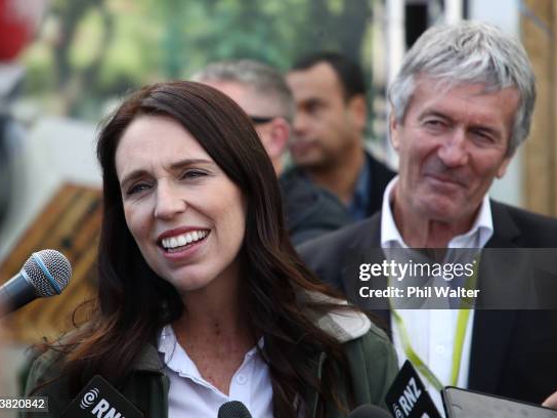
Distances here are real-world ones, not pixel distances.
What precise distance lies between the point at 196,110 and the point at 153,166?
0.20 m

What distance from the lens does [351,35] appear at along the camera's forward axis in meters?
10.6

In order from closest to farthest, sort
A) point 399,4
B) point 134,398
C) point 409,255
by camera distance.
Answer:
1. point 134,398
2. point 409,255
3. point 399,4

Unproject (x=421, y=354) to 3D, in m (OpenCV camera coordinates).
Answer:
(0.41, 0.42, 5.75)

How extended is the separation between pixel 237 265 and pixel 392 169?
5028mm

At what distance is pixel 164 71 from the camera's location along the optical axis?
1043 centimetres

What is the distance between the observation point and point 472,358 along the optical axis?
222 inches

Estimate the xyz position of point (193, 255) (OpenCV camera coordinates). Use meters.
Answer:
(-0.20, 0.11, 4.82)

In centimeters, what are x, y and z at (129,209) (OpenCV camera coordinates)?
(-36, 0, 489)

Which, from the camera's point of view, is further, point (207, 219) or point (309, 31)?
point (309, 31)

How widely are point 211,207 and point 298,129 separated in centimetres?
571

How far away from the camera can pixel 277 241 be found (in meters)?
5.25

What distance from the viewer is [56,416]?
4659mm

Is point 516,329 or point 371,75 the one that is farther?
point 371,75

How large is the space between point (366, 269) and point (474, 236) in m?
0.72

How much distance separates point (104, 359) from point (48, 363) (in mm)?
141

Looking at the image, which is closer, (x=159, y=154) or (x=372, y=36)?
(x=159, y=154)

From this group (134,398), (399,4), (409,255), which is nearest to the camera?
(134,398)

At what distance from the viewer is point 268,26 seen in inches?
412

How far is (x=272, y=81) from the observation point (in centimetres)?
874

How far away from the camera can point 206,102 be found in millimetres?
4978

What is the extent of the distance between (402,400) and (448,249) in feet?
4.92

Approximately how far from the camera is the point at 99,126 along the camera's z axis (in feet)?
17.5
